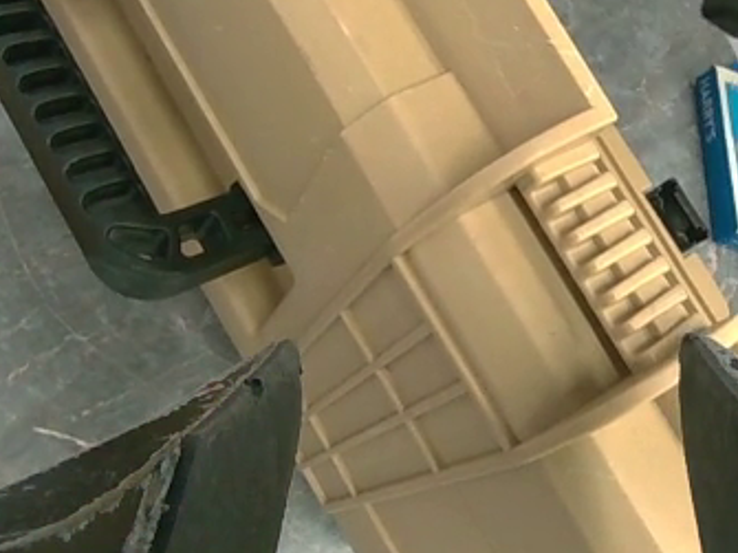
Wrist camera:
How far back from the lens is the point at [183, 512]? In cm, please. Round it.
About 10cm
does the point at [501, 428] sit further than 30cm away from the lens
No
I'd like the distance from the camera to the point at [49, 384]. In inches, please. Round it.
About 21in
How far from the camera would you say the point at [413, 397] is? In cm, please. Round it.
About 23cm
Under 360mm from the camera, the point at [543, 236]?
Yes
